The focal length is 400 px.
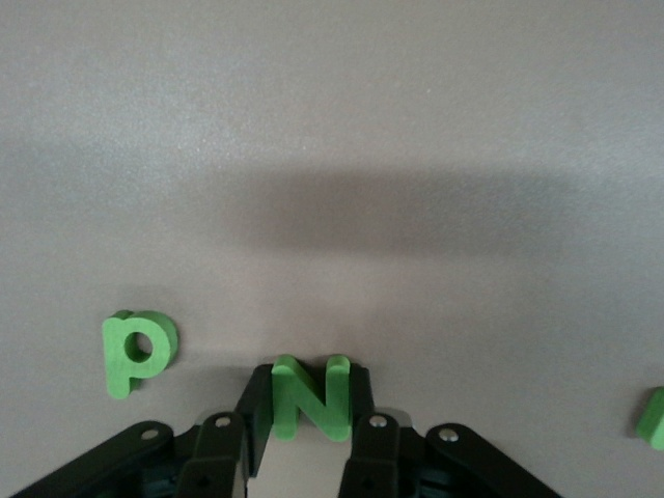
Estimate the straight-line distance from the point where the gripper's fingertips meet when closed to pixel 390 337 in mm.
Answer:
44

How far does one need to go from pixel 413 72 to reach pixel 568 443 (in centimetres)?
16.2

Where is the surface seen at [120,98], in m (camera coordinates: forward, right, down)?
(0.136, -0.073, -0.053)

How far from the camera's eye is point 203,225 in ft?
0.476

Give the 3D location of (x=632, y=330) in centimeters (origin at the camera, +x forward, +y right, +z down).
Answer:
(15.8, 11.8, 3.1)

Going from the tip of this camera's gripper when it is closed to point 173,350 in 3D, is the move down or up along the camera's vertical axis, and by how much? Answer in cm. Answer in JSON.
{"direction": "up", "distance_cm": 2.6}

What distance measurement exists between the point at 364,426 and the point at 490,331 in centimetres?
6.9

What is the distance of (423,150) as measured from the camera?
0.467ft

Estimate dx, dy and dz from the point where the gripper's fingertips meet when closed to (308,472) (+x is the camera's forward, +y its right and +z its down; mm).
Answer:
(2, -1, 29)

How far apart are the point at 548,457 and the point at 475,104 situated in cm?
14.7

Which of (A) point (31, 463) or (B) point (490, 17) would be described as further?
(A) point (31, 463)

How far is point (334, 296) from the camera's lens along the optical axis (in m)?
0.152

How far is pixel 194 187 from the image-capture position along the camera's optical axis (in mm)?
142

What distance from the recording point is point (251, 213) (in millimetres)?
145

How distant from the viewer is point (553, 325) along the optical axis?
157mm

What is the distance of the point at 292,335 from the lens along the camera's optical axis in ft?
0.507

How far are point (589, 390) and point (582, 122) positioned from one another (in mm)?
106

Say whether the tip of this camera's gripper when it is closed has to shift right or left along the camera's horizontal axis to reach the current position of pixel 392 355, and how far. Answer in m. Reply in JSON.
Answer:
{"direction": "right", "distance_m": 0.033}

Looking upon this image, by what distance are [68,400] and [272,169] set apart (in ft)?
0.399

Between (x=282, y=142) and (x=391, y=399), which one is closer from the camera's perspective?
(x=282, y=142)

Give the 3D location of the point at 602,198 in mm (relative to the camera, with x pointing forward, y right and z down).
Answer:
(147, 99, -20)

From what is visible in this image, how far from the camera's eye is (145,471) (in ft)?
0.335

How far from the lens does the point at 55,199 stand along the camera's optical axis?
5.58 inches

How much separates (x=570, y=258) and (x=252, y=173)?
0.402ft

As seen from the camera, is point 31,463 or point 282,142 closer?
point 282,142
